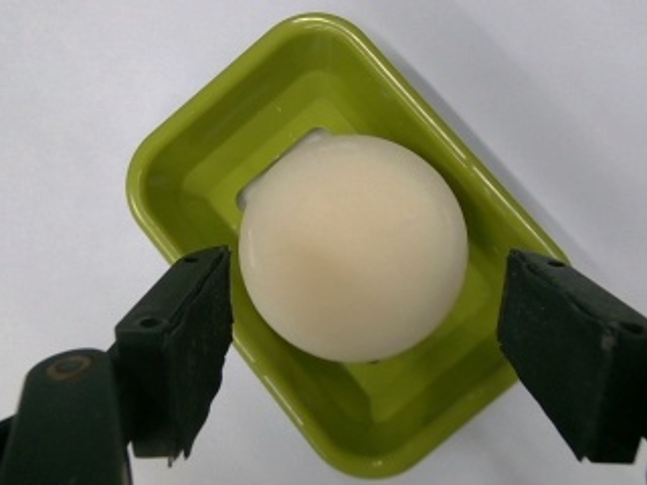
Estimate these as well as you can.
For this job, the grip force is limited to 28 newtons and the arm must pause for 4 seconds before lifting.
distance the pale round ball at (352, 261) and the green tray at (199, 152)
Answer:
2.7 inches
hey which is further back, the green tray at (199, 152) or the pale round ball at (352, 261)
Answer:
the green tray
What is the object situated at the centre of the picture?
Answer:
The object at the centre is a smooth, pale, round ball.
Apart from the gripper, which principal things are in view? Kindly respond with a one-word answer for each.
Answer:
Ball, tray, surface
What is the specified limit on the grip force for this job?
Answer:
The grip force is limited to 28 newtons.
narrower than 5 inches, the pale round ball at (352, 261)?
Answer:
yes
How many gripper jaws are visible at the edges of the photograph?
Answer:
Two gripper jaws.
